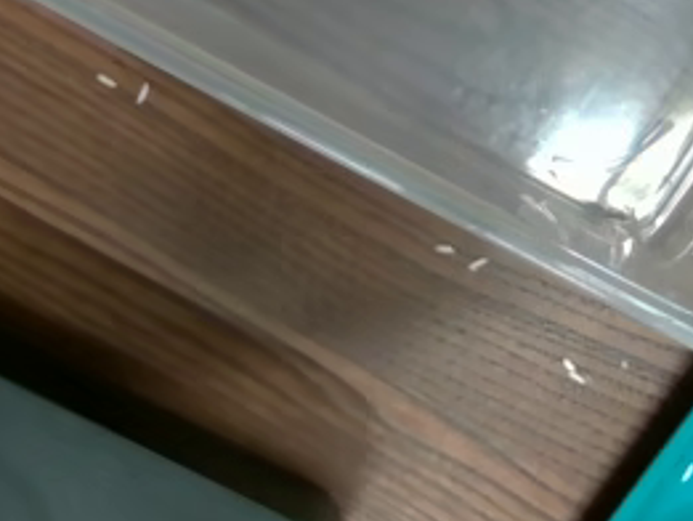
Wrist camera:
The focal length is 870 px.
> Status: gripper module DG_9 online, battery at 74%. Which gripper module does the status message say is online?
DG_9
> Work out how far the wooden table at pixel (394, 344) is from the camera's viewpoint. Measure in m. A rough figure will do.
about 0.29 meters
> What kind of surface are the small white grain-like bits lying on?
A brown wood-grain surface
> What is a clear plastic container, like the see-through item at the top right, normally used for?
It is normally used for holding or storing things.
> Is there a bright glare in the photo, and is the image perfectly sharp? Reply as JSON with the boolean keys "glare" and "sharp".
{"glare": true, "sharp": false}
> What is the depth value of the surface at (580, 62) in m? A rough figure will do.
about 0.26 meters
